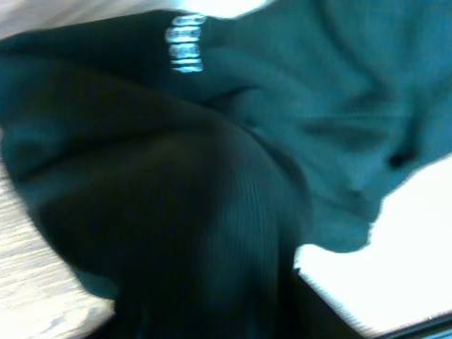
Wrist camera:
Query: Verify: TCP axis passes within 3.6 cm of the white logo at 183,36. True or false?
Result: false
Query: how far do the fingers have to go forward to get to the white logo at 183,36
Result: about 12.8 cm
